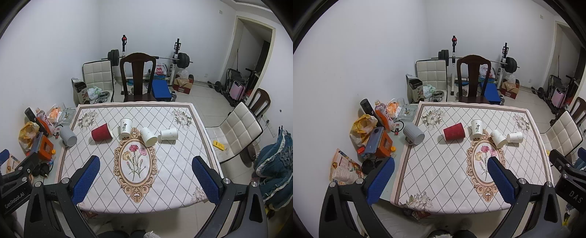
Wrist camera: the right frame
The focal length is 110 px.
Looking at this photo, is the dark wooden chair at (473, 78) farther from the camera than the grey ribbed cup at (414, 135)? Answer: Yep.
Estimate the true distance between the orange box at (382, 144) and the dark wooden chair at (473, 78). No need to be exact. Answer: 47 inches.
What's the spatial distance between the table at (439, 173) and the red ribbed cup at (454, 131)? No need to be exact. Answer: 9 inches.
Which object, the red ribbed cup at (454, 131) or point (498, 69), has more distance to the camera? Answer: Point (498, 69).
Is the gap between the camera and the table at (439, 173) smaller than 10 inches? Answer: Nope.
